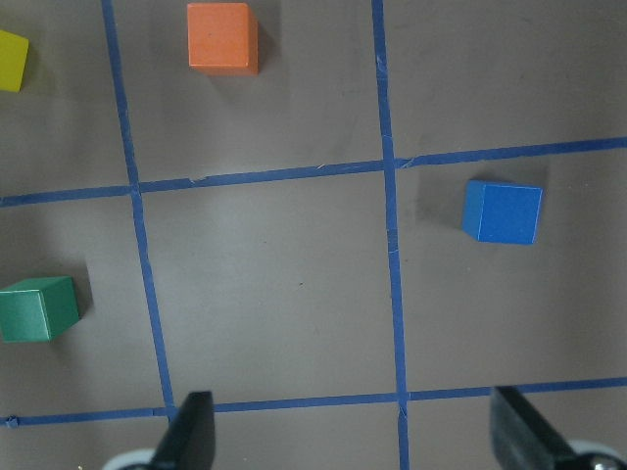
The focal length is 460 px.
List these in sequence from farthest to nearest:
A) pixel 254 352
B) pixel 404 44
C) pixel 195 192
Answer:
pixel 254 352 → pixel 195 192 → pixel 404 44

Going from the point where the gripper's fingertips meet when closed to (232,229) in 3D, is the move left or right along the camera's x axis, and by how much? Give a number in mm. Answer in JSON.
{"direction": "left", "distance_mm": 93}

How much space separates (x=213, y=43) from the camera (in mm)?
365

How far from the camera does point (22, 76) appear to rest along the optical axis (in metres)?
0.422

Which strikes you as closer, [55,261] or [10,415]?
[55,261]

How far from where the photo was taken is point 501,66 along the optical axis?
404 mm

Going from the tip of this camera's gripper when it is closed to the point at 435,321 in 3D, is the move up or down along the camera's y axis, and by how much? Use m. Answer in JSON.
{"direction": "down", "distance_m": 0.029}

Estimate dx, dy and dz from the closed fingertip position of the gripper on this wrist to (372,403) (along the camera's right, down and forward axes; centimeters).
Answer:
(4.8, 11.8, 31.4)

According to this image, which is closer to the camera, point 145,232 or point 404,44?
point 404,44

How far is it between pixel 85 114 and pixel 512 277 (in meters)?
0.436

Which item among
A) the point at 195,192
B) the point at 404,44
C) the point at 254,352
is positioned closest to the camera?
the point at 404,44

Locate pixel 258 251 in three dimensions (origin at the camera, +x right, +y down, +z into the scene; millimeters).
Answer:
(-56, 16, 447)

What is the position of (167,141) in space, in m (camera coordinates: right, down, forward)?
(-0.140, -0.088, 0.431)

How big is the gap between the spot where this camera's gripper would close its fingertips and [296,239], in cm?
29.0

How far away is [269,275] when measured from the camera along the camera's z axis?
0.452 m

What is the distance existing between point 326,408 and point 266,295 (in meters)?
0.138

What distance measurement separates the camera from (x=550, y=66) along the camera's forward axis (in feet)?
1.320

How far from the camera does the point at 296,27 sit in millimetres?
406

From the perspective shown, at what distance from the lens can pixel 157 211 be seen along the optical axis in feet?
1.457

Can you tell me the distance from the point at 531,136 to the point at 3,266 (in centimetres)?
53.1

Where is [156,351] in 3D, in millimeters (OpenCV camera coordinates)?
(-165, 121, 473)

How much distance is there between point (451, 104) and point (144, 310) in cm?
36.0

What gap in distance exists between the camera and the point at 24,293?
0.412m

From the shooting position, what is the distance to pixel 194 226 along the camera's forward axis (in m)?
0.445

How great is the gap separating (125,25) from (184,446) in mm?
408

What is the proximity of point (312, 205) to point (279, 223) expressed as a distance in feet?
0.119
